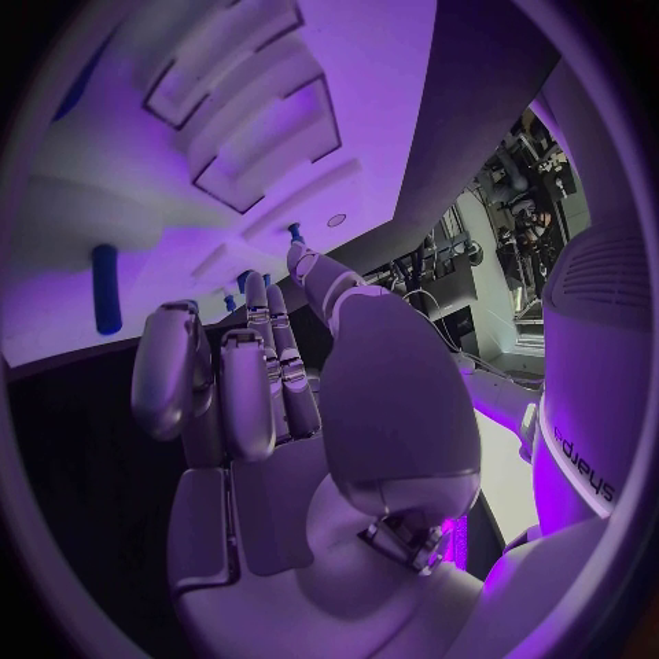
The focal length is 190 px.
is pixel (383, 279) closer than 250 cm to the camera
yes

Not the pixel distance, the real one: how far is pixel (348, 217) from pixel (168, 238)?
17.6 cm

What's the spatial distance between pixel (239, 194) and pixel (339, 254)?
26.9 cm

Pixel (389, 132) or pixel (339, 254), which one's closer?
pixel (389, 132)

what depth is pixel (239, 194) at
8.3 cm

